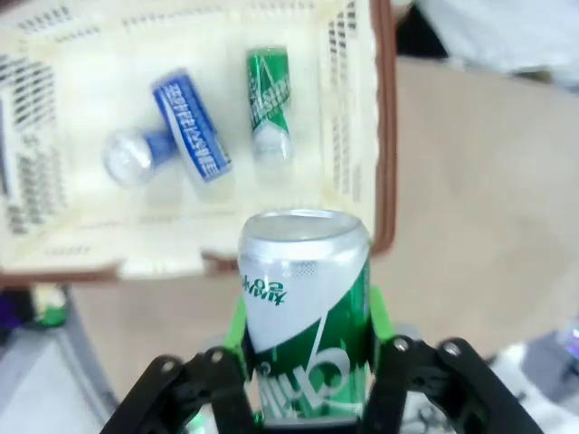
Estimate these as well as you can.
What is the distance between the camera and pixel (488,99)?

About 443 millimeters.

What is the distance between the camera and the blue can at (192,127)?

About 351 millimeters.

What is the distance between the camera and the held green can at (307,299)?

About 103 millimeters.

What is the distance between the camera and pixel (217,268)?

About 247 millimeters.

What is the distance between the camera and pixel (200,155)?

About 360 millimeters.

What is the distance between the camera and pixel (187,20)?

About 340 millimeters.

